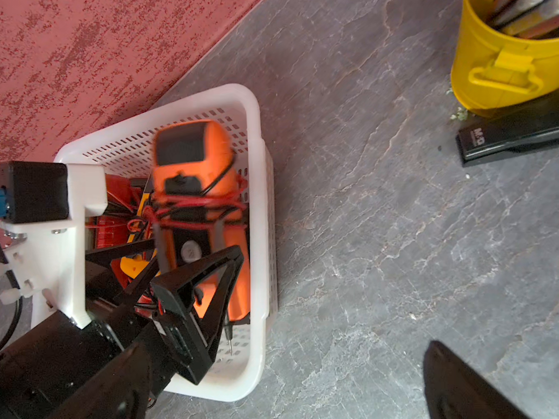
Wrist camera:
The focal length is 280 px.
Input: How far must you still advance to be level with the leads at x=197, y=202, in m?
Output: Around 0.150 metres
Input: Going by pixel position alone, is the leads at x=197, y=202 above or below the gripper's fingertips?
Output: Above
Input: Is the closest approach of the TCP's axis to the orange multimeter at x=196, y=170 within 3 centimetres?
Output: Nope
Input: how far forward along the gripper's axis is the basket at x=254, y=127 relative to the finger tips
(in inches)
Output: Around 7.6 inches
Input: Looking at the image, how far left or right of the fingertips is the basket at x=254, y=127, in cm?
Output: 2.7 centimetres left
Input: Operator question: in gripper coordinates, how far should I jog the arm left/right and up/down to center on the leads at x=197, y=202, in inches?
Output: 2.9 inches left, 0.8 inches down
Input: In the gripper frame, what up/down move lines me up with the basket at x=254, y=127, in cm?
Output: 2.8 centimetres up
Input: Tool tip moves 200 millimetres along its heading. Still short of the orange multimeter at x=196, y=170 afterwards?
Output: Nope
